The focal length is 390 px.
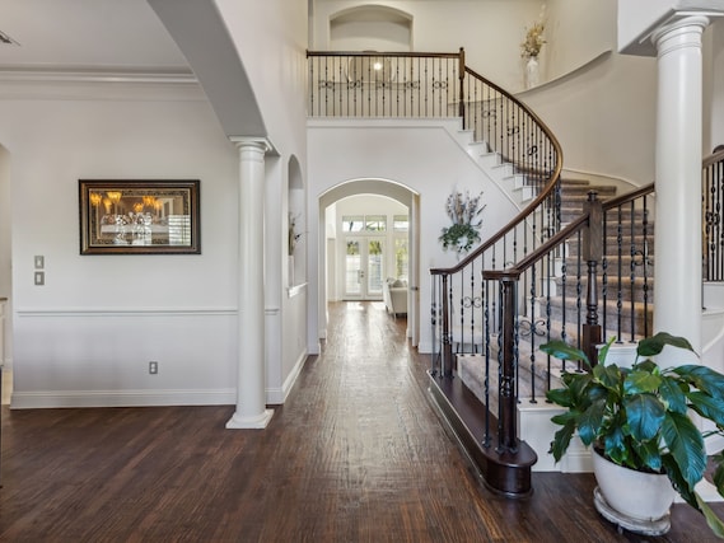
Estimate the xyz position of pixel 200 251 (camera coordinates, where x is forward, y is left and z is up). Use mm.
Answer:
(3586, 1484, 188)

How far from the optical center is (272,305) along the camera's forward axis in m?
3.58

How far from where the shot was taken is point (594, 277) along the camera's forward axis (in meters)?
2.40

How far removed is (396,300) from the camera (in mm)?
9140

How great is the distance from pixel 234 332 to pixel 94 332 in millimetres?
1246

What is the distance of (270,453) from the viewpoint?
8.75 feet

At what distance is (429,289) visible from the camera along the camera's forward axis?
5.44 meters

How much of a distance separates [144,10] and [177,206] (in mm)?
1506

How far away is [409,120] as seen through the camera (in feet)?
18.3

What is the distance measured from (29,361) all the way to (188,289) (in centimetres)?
154

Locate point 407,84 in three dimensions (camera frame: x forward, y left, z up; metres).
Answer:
(7.22, -0.85, 3.48)

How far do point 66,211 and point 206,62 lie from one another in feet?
7.22

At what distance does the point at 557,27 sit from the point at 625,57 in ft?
6.28

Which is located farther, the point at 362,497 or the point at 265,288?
the point at 265,288

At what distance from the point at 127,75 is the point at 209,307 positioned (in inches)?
86.2

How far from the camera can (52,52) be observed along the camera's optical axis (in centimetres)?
320

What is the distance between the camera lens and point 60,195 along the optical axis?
353 centimetres

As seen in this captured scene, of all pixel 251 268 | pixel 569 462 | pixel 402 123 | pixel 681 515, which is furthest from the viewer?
pixel 402 123

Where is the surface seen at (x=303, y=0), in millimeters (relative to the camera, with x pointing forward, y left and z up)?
(4997, 751, 3483)

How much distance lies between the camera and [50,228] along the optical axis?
3.53 meters

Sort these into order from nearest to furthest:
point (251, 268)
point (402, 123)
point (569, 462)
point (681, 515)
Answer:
point (681, 515), point (569, 462), point (251, 268), point (402, 123)

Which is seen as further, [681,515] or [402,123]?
[402,123]
